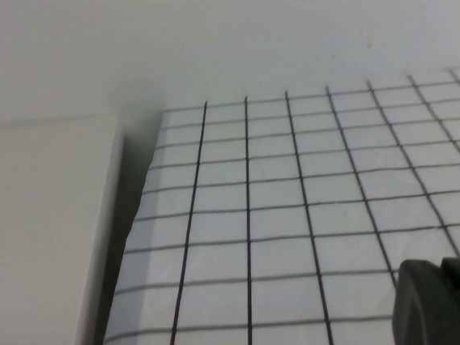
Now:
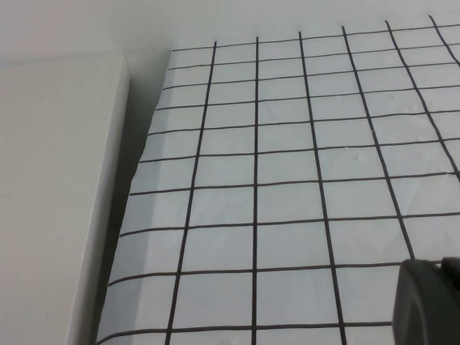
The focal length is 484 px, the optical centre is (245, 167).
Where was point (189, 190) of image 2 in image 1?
[183, 247]
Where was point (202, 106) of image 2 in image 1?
[195, 164]
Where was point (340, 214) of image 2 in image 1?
[332, 268]
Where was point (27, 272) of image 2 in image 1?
[21, 334]
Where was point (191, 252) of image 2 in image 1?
[186, 309]
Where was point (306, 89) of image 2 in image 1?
[294, 146]
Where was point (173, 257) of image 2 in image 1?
[169, 314]
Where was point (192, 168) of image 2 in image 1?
[186, 225]
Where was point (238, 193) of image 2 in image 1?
[231, 250]
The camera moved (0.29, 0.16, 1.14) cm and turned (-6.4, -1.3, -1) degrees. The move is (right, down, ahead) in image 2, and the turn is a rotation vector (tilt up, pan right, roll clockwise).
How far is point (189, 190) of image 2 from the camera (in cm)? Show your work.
Same point in image 1: (183, 247)
Lens distortion: small
Without the rotation = (183, 247) rotated by (6.4, 1.3, 1) degrees = (194, 191)
Parallax in x = 194 - 189 = 5 px, too small to triangulate
Depth ≈ 37.1 cm
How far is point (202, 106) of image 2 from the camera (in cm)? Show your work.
Same point in image 1: (195, 164)
Lens distortion: small
Without the rotation = (195, 164) rotated by (6.4, 1.3, 1) degrees = (206, 109)
Parallax in x = 206 - 202 = 4 px, too small to triangulate
Depth ≈ 46.5 cm
